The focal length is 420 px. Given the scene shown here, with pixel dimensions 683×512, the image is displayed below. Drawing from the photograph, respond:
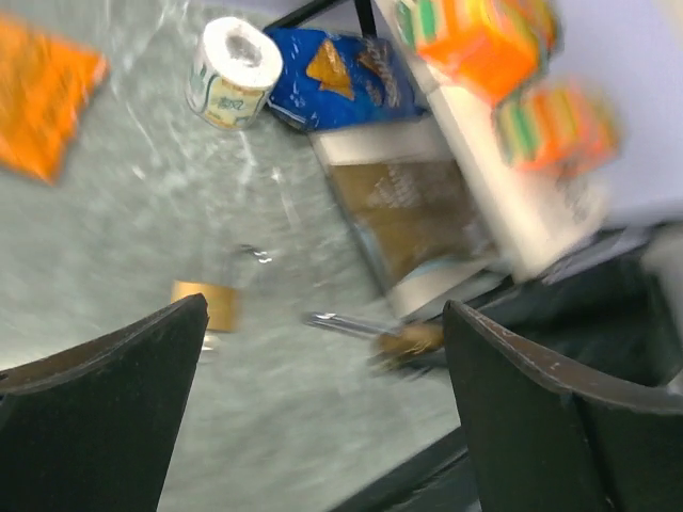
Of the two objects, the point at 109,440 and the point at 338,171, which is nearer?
the point at 109,440

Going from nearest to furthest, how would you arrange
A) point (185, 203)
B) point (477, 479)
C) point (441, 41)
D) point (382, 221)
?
point (477, 479), point (441, 41), point (185, 203), point (382, 221)

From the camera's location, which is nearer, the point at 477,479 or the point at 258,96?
the point at 477,479

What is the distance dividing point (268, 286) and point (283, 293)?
0.071 feet

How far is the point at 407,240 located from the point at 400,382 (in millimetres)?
198

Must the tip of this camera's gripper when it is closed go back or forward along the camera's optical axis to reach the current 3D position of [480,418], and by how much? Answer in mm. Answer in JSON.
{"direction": "back", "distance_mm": 40}

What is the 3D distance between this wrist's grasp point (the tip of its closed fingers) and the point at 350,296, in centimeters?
43.5

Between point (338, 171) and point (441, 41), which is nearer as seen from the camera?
point (441, 41)

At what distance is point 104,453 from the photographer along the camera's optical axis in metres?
0.088

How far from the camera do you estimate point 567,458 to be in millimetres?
68

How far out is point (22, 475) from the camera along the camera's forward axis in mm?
67

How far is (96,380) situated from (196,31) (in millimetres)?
631

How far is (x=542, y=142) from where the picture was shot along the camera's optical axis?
464 millimetres

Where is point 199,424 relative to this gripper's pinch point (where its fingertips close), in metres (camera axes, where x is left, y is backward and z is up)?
(0.141, -0.282, -0.154)

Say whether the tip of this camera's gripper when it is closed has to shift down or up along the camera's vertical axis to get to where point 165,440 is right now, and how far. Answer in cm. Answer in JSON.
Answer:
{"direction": "down", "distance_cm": 3.4}

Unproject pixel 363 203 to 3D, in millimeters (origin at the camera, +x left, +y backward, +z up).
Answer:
(-33, -590, 78)

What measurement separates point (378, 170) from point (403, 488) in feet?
1.453

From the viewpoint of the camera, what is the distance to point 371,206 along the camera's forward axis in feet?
1.944

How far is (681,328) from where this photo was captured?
0.188m

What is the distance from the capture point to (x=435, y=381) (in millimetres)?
614

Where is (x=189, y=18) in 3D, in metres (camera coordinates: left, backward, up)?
(0.215, -0.589, 0.342)

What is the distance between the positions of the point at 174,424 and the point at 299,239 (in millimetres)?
450

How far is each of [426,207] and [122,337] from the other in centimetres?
58.7

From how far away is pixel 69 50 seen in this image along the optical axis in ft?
1.506

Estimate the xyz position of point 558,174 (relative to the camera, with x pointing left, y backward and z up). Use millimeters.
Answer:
(-280, -532, 108)

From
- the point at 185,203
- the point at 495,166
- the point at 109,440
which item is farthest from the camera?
the point at 185,203

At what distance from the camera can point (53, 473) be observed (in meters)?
0.073
